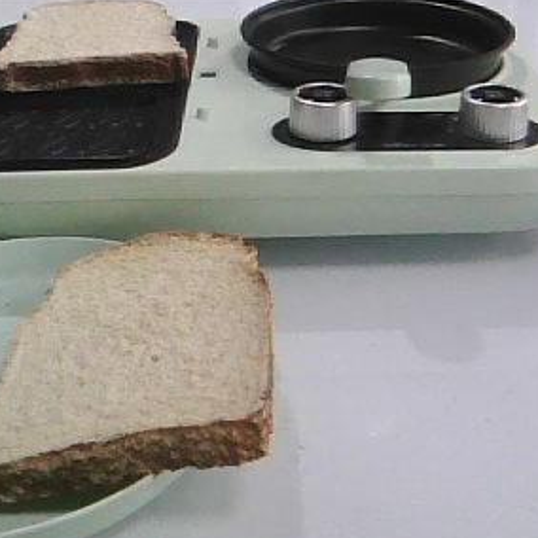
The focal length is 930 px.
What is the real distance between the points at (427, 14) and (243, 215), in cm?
25.8
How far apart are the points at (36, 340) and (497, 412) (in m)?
0.18
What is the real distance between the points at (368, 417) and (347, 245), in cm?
13.5
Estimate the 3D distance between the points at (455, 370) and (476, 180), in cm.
8.9
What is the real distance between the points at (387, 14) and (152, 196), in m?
0.28
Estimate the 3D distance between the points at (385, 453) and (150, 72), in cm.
26.9
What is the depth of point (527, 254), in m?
0.47
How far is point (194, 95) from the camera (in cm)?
51.8
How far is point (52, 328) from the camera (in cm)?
37.2
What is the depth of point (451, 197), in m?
0.43
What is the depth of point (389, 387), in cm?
37.7
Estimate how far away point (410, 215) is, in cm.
43.2
